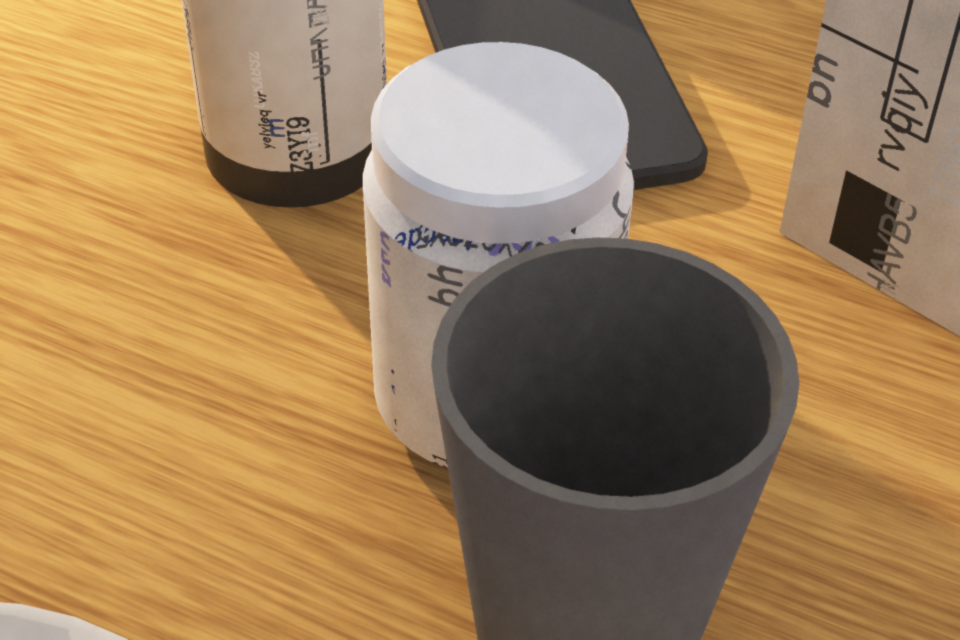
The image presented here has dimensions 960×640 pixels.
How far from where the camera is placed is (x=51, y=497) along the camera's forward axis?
16.44 inches

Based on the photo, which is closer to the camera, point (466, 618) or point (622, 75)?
point (466, 618)

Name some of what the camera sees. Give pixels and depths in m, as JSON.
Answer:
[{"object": "cup", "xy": [607, 417], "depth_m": 0.367}]

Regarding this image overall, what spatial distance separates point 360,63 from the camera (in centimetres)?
47.2

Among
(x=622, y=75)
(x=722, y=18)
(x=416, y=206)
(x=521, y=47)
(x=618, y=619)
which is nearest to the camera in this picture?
(x=618, y=619)

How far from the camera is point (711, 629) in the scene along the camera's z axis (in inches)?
15.42

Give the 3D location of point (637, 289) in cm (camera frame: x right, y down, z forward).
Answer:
(3.4, -0.7, 34.1)

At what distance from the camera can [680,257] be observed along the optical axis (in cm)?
33.3

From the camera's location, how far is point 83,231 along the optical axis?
489 mm

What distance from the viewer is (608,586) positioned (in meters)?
0.310

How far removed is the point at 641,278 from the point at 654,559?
2.60 inches

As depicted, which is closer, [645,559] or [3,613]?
[645,559]

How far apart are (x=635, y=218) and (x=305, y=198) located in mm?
104

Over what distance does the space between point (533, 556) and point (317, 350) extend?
6.39 inches

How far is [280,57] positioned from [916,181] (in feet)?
0.605

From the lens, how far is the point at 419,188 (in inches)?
14.02

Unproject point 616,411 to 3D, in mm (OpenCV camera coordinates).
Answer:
(32, 21, 365)

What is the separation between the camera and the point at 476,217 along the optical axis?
35.5cm
